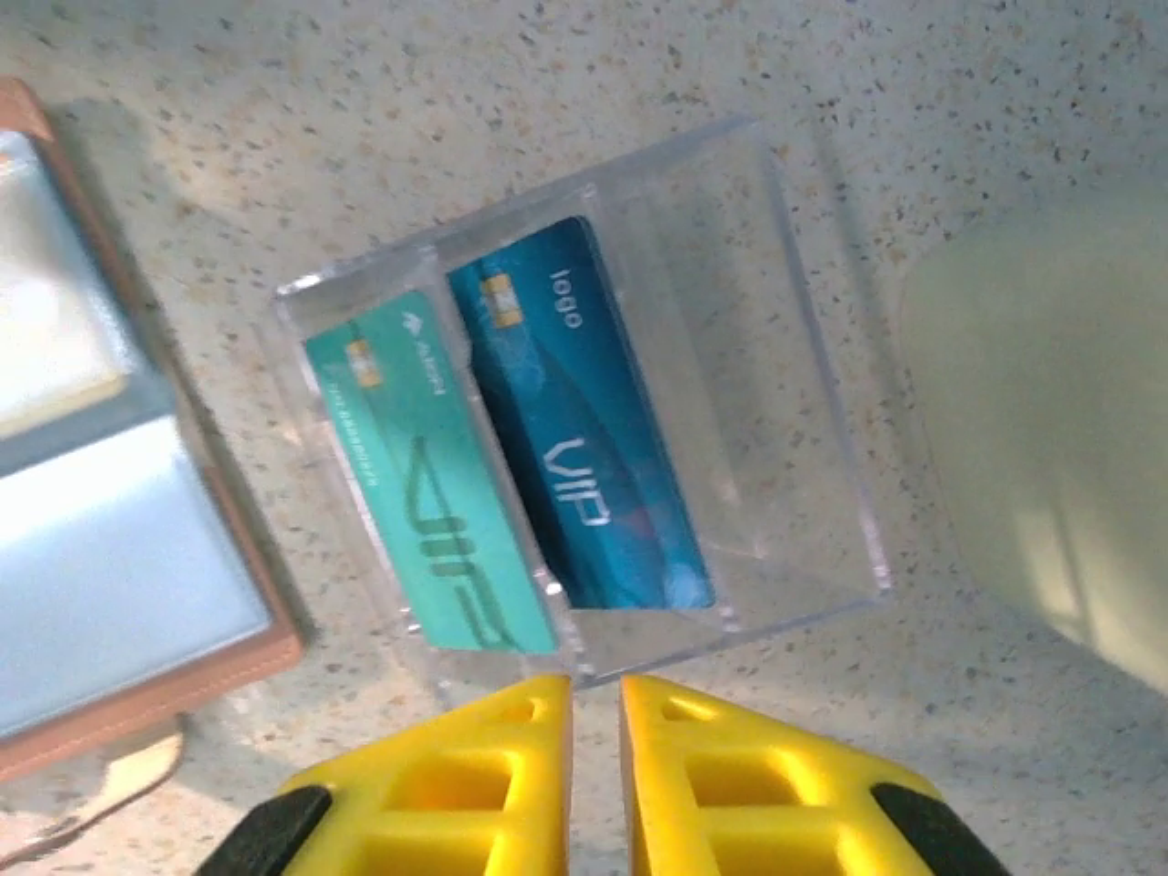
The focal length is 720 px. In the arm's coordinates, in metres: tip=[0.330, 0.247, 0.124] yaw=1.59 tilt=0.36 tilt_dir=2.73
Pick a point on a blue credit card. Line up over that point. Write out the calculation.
Blue credit card: pixel (553, 364)
Spot straight below the gripper: (548, 565)
Gap right in the image ≈ 0.002 m
Gap up in the image ≈ 0.044 m
Image right, in the arm's axes = (cos(yaw), sin(yaw)) = (cos(1.59), sin(1.59)) = (-0.019, 1.000)
Image up, in the arm's axes = (-sin(yaw), cos(yaw)) = (-1.000, -0.019)
Move = gap right × image right + gap up × image up = 0.002 × (-0.019, 1.000) + 0.044 × (-1.000, -0.019) = (-0.044, 0.001) m
New position = tip + move = (0.330, 0.247) + (-0.044, 0.001) = (0.286, 0.248) m
Length of the move = √((-0.044)² + 0.001²) = 0.044 m
Lined up before moving (within 0.02 m)? 0.044 ≥ 0.02, so no
